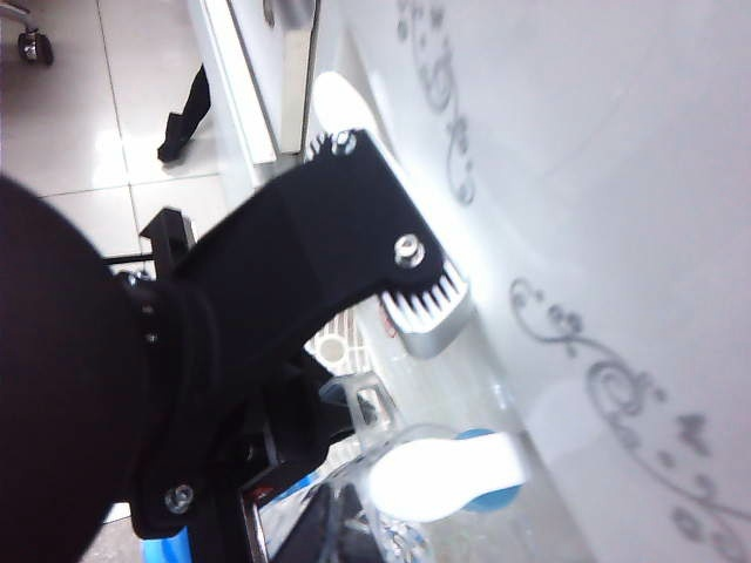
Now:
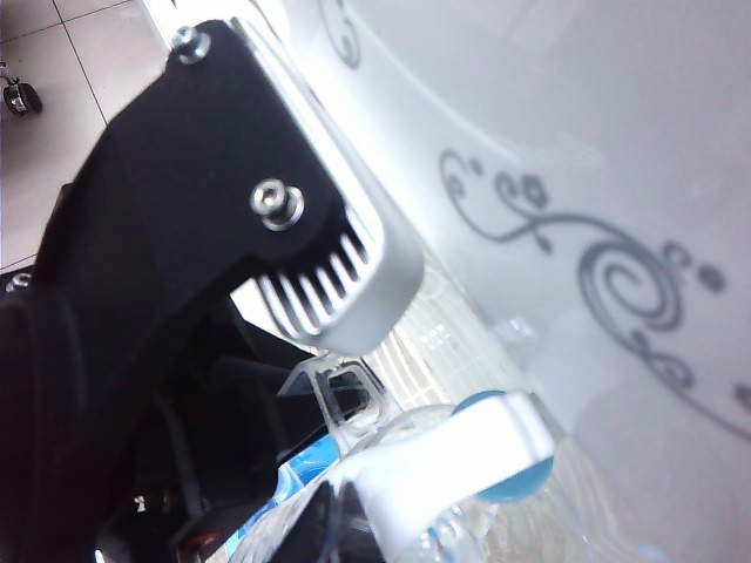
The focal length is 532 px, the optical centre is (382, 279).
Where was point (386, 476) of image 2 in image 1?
[419, 472]
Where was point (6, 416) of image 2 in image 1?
[163, 373]
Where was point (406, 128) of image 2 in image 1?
[493, 253]
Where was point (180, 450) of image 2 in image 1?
[264, 424]
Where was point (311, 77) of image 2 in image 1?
[421, 189]
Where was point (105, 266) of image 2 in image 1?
[258, 284]
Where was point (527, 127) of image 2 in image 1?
[582, 291]
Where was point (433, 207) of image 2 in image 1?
[495, 303]
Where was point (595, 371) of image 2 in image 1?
[580, 430]
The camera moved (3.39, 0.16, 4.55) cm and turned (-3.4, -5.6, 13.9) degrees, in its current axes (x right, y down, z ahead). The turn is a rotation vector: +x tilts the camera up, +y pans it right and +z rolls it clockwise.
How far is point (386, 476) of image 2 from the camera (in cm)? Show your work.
In image 1: (419, 472)
Lens distortion: small
Corrected for the turn = (419, 472) rotated by (3.4, 5.6, -13.9) degrees = (512, 419)
Disparity in x = 512 - 386 = 126 px
Pixels from centre = 512 - 382 = 130 px
Depth = (focal length * move right - pixels from centre * move ahead) / disparity = (532 * 3.39 - 130 * 4.55) / 126 = (1803.48 - 591.5) / 126 = 1211.98 / 126 = 9.6 cm
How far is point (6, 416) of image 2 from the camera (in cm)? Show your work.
In image 1: (163, 373)
Lens distortion: small
Corrected for the turn = (163, 373) rotated by (3.4, 5.6, -13.9) degrees = (247, 380)
Disparity in x = 247 - 6 = 241 px
Pixels from centre = 247 - 382 = -135 px
Depth = (focal length * move right - pixels from centre * move ahead) / disparity = (532 * 3.39 - (-135) * 4.55) / 241 = (1803.48 - (-614.25)) / 241 = 2417.73 / 241 = 10.0 cm
